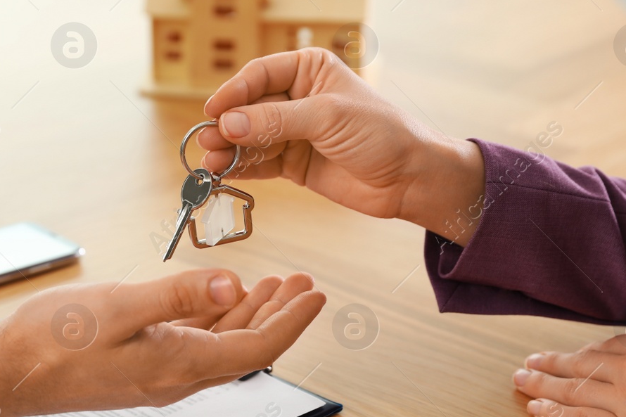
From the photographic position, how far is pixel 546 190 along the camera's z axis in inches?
37.6

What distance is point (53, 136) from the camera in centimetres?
147

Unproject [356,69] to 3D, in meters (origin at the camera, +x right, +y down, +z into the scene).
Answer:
(0.07, -0.23, 1.68)

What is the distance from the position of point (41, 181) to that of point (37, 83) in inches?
15.9

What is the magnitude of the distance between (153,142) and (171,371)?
759 mm

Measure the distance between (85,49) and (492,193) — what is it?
1.08 meters

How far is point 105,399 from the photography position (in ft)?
2.50

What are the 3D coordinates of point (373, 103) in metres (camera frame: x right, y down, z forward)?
(0.05, -0.09, 0.90)

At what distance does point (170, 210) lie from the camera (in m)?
1.24

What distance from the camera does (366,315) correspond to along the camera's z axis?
3.37 feet

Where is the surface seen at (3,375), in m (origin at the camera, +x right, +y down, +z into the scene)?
(-0.23, 0.12, 0.74)

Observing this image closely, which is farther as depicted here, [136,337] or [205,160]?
[205,160]

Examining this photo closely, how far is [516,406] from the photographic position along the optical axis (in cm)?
89

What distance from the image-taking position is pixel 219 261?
3.72 ft

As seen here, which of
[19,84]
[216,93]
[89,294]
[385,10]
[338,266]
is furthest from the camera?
[385,10]

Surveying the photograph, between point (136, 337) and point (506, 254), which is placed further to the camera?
point (506, 254)

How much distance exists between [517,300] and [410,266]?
179 mm

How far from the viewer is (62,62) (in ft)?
5.74

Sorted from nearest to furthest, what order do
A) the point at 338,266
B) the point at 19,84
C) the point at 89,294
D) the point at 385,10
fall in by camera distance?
the point at 89,294 < the point at 338,266 < the point at 19,84 < the point at 385,10

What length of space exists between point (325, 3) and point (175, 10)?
24cm

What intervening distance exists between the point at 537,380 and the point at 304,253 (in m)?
0.34

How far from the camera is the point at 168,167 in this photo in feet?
4.50

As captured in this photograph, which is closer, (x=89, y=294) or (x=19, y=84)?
(x=89, y=294)
